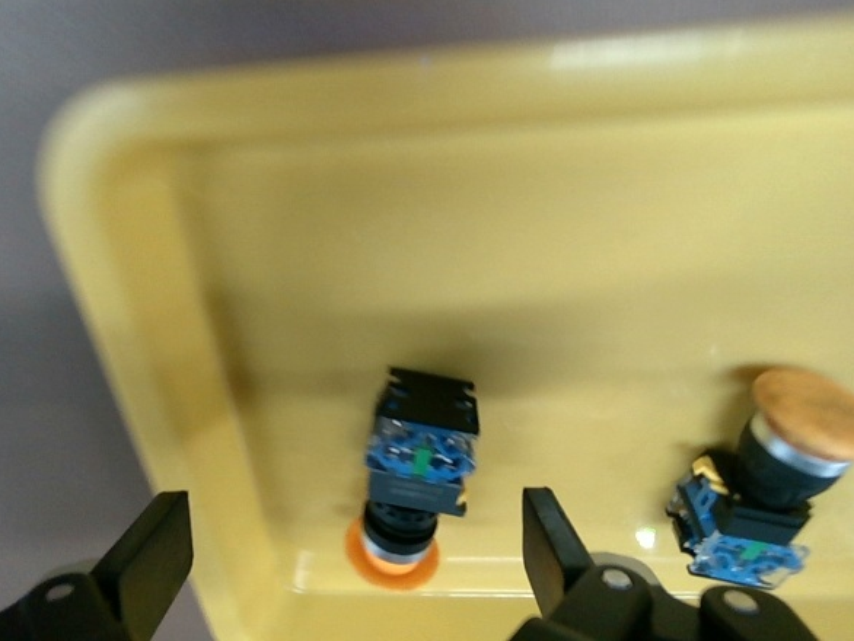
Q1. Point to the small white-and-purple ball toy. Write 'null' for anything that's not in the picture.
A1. null

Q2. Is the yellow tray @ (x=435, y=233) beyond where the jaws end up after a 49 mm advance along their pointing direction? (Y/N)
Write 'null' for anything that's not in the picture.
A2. N

